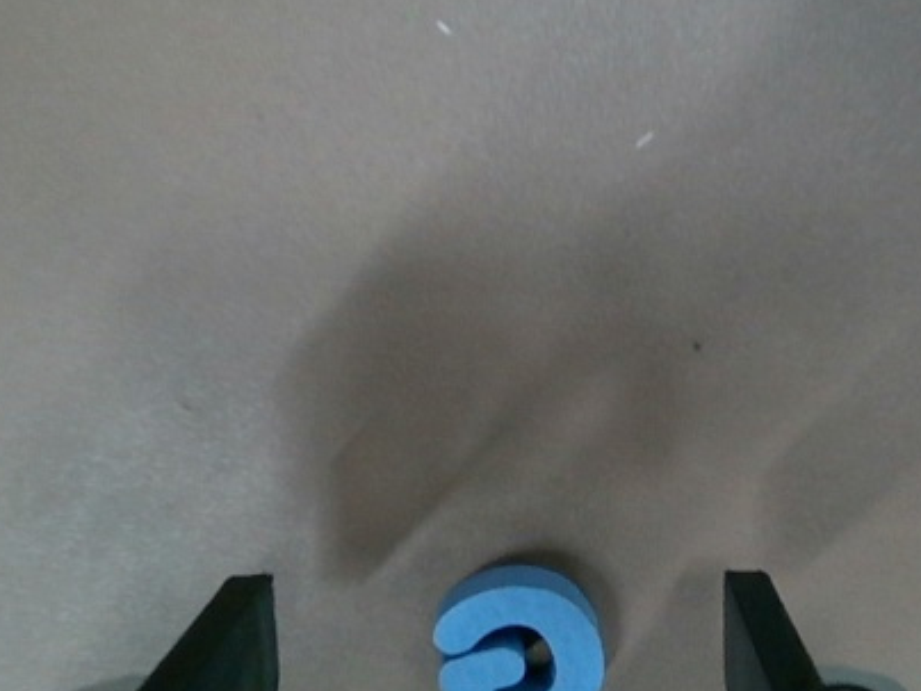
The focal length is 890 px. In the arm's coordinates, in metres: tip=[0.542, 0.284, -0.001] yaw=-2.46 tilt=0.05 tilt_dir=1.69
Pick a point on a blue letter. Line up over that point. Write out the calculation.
Blue letter: pixel (523, 651)
Going straight down, the gripper lands at: (499, 598)
Offset right in the image ≈ 0.004 m
Offset up in the image ≈ -0.009 m
Image right, in the arm's axes = (cos(yaw), sin(yaw)) = (cos(-2.46), sin(-2.46)) = (-0.777, -0.630)
Image up, in the arm's axes = (-sin(yaw), cos(yaw)) = (0.630, -0.777)
Move = offset right × image right + offset up × image up = 0.004 × (-0.777, -0.630) + (-0.009) × (0.630, -0.777) = (-0.009, 0.004) m
New position = tip + move = (0.542, 0.284) + (-0.009, 0.004) = (0.533, 0.288) m
Length of the move = √((-0.009)² + 0.004²) = 0.010 m
Lined up before the move (within 0.02 m)? 0.010 < 0.02, so yes
